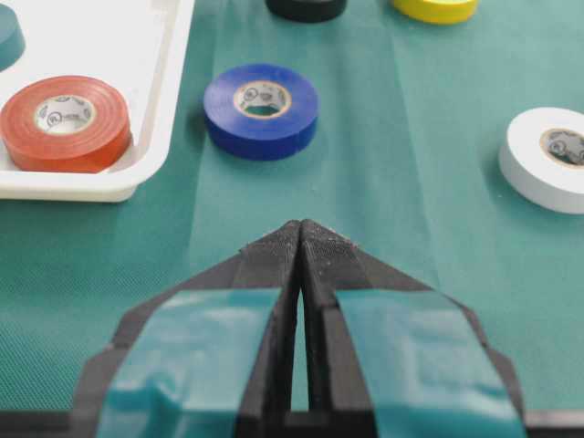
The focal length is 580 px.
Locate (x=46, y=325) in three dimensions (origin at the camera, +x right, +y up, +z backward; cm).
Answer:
(-11.4, -5.4, -28.2)

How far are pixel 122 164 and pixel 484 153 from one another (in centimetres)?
23.2

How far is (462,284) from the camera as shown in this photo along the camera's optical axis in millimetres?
314

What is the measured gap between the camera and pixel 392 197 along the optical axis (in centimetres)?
35.1

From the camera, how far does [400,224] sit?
33.8cm

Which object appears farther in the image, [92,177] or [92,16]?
[92,16]

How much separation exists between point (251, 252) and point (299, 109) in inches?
10.35

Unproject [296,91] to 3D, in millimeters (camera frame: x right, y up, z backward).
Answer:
(10, 82, -383)

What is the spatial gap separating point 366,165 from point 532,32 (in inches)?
8.97

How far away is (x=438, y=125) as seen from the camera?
1.302 feet

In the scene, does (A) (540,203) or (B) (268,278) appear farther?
(A) (540,203)

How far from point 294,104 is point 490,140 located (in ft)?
0.443

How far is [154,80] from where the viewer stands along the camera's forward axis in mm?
396

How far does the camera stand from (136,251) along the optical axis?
0.313 meters

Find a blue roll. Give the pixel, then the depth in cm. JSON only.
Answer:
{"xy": [261, 108], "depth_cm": 39.5}

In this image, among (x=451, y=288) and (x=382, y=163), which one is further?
(x=382, y=163)

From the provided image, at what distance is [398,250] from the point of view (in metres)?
0.326

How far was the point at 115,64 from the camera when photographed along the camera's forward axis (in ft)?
1.356
